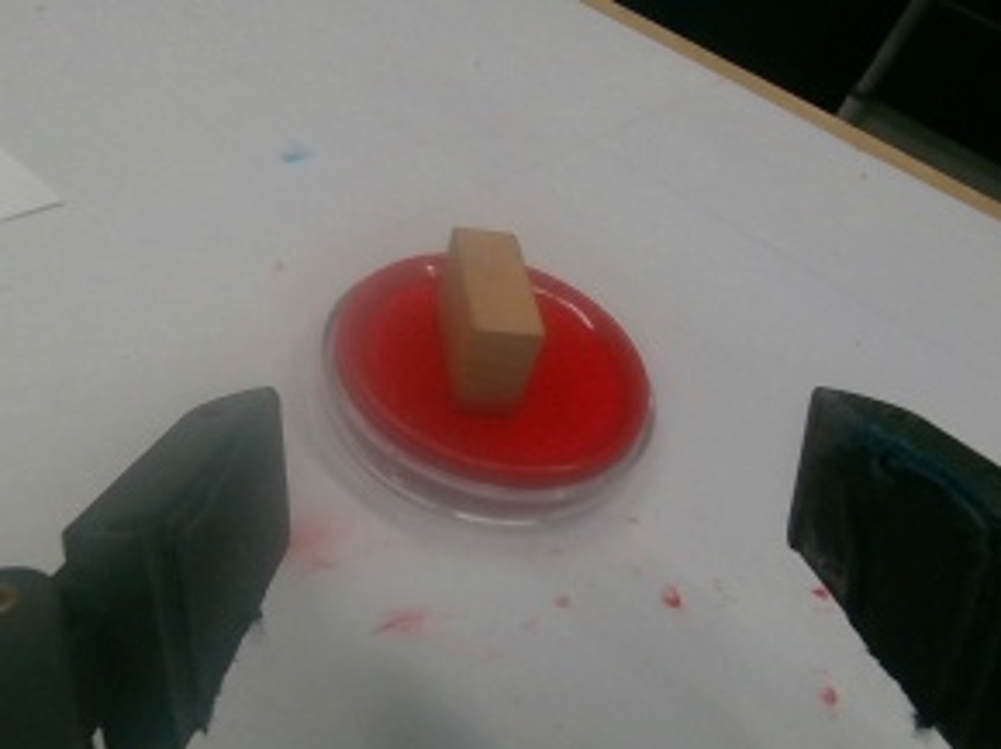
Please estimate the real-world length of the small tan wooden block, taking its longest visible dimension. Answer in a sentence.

The overall length of the small tan wooden block works out to 4.1 centimetres.

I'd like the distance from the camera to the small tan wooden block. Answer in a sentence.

The range from the camera to the small tan wooden block is 14.9 centimetres.

